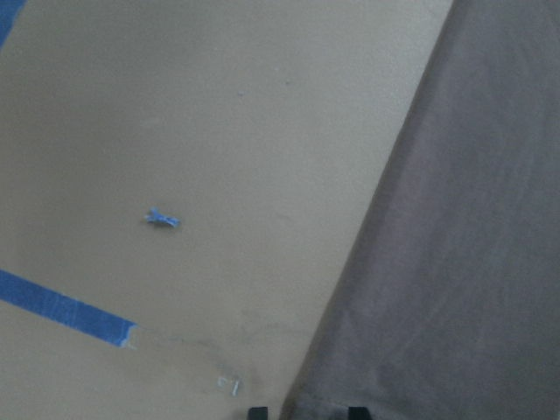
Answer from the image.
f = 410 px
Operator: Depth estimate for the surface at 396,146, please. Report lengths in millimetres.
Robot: 169 millimeters
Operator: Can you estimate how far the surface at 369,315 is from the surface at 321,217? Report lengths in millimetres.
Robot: 44 millimeters
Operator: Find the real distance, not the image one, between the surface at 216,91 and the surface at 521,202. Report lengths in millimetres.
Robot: 135 millimeters
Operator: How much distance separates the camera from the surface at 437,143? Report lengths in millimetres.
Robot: 170 millimeters
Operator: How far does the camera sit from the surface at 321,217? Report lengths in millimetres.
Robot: 164 millimeters
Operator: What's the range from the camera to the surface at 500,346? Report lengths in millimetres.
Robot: 168 millimeters
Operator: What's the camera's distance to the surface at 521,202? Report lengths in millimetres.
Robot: 172 millimeters
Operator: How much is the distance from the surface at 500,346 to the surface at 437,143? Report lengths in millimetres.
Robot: 88 millimeters
